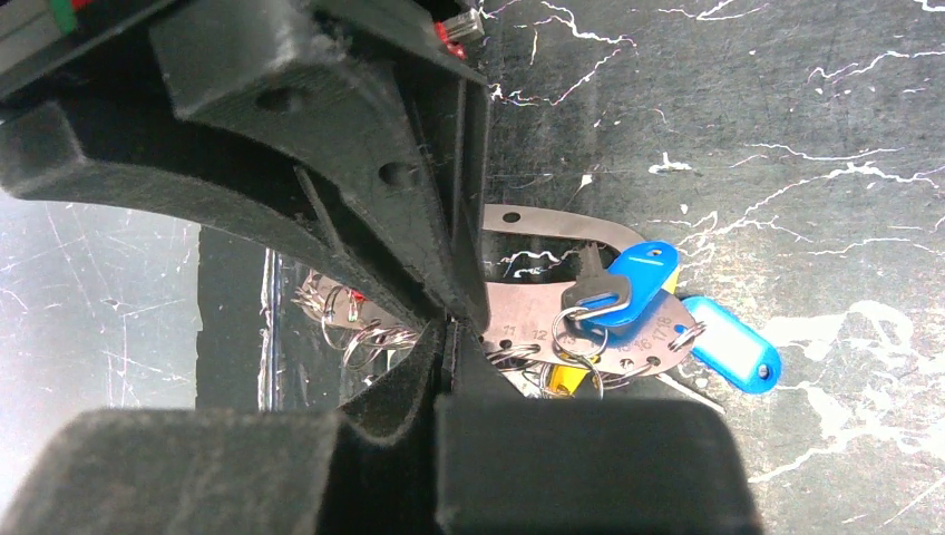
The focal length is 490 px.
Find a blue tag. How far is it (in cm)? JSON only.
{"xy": [733, 350], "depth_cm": 18.1}
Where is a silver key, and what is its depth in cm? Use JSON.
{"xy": [598, 284], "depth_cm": 17.1}
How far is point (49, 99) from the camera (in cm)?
7.1
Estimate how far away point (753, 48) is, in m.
0.194
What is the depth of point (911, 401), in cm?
17.5
